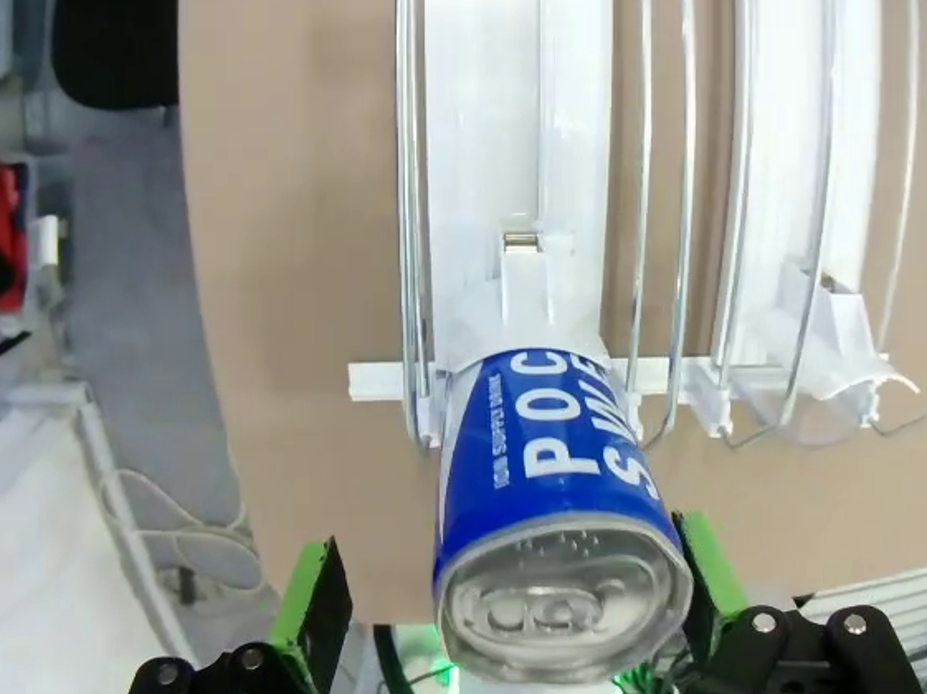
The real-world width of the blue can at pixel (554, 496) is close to 4.5 cm.
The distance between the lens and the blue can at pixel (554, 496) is 10.6 cm.
